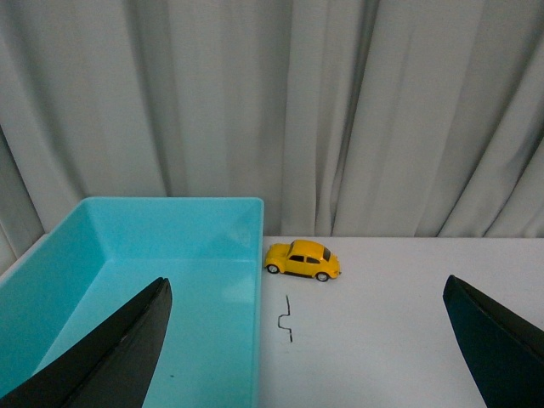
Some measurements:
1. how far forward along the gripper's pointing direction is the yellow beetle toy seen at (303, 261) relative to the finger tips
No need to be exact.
11 in
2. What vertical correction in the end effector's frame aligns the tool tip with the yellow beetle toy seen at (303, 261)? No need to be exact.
9 in down
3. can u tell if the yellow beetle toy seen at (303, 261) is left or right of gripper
Right
